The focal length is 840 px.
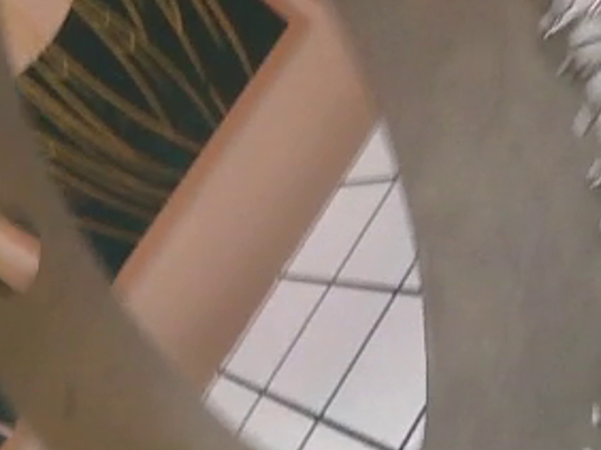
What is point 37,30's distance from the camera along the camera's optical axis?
73.5cm

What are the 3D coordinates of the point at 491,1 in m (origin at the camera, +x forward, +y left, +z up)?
(0.143, -0.031, 0.037)

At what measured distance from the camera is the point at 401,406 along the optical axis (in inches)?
18.74

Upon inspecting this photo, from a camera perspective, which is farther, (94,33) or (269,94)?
(269,94)

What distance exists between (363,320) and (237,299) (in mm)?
227

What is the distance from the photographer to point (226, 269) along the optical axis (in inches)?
30.76

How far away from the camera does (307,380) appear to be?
1.927 ft

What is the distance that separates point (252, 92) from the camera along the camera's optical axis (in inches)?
31.82

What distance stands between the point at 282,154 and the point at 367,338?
29.8 cm

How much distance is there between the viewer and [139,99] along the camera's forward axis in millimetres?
769

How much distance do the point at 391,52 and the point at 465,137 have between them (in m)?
0.02

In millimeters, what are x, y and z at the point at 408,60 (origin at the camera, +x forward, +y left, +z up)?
(144, -18, 27)

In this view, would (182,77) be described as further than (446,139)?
Yes

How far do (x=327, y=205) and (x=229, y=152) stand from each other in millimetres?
108

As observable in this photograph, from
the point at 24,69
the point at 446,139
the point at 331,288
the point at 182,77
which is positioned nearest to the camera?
the point at 446,139

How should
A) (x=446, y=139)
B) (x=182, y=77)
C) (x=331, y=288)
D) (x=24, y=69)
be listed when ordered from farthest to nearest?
(x=182, y=77), (x=24, y=69), (x=331, y=288), (x=446, y=139)

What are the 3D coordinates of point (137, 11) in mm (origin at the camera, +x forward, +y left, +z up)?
(770, 145, 188)

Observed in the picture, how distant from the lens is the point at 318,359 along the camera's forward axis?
59.4cm

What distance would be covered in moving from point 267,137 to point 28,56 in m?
0.22

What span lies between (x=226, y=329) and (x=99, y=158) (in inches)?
7.52

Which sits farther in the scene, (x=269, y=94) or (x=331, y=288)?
(x=269, y=94)

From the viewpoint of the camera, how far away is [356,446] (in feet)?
1.59

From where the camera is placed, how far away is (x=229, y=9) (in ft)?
2.64
